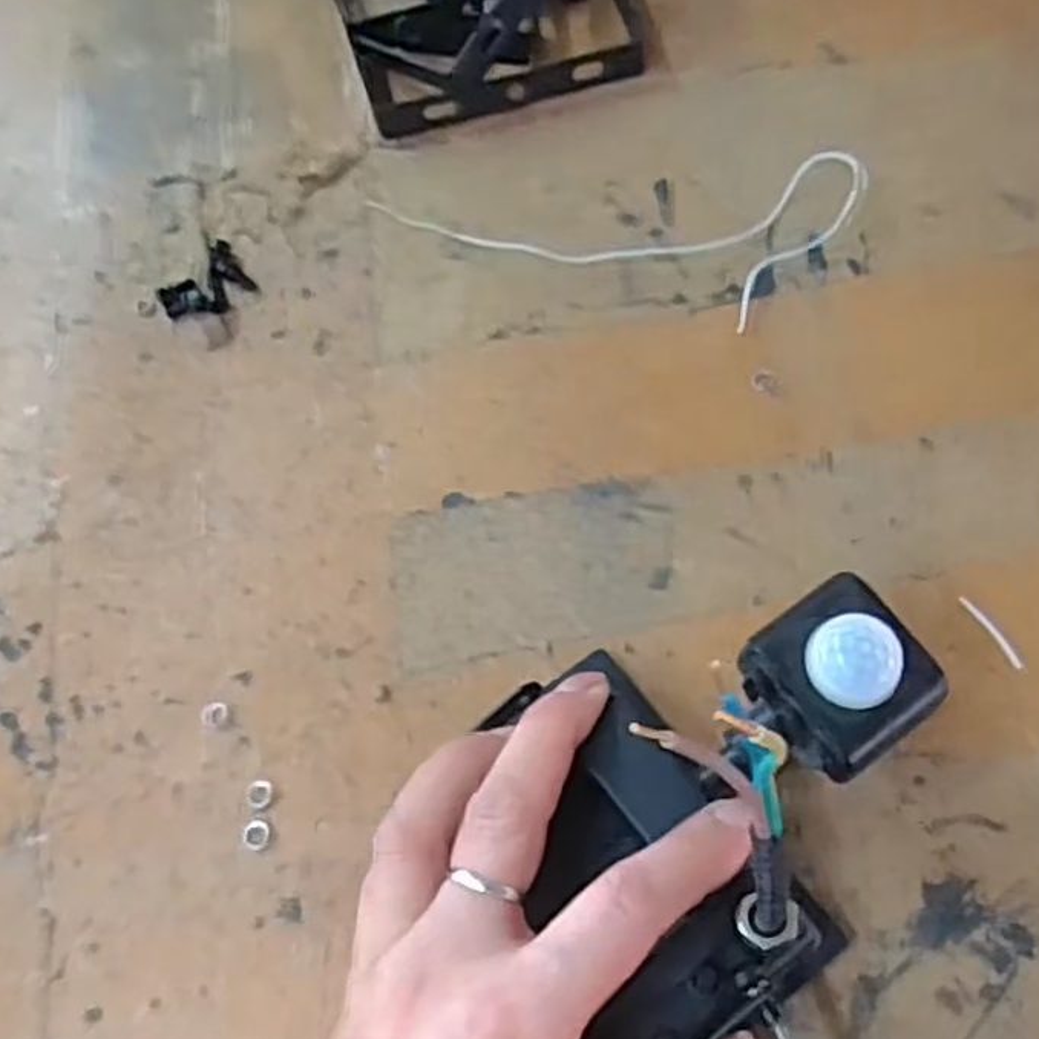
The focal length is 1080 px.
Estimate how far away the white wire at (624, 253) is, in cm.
36.4
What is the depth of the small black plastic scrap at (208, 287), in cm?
36.2
